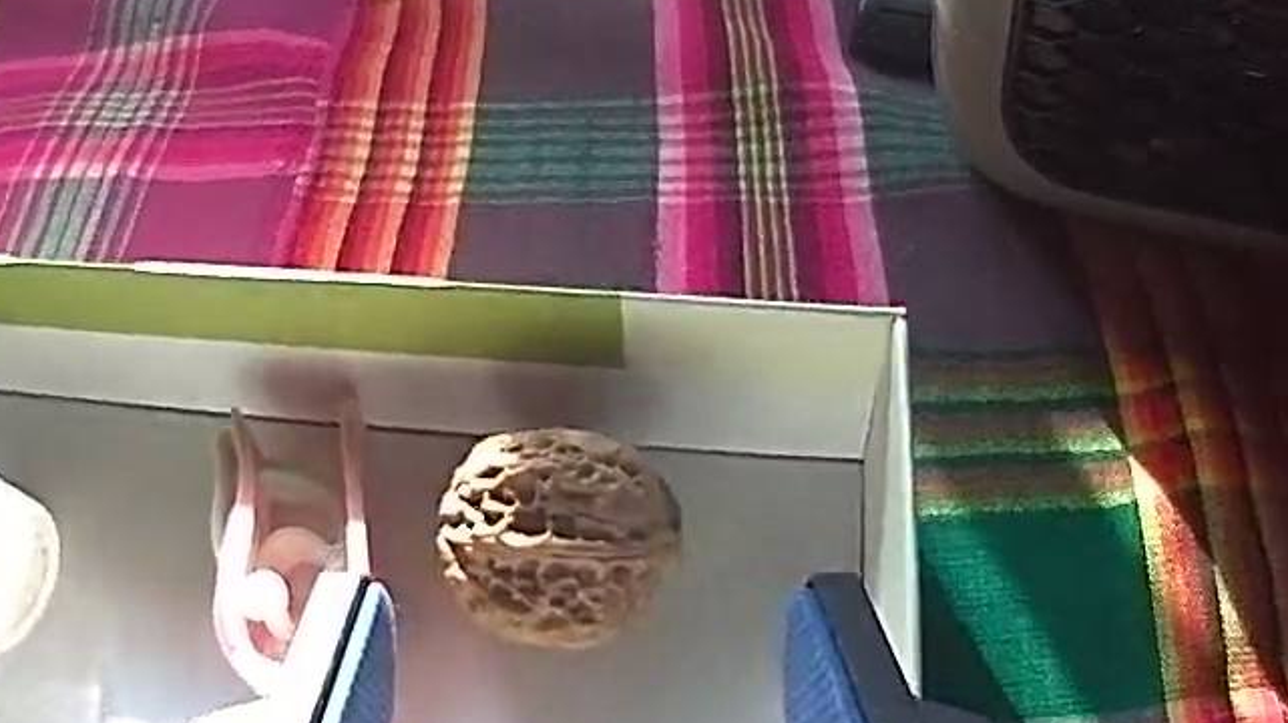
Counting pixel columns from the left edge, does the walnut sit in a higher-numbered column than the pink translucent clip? Yes.
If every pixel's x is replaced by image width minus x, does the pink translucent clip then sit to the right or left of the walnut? Right.
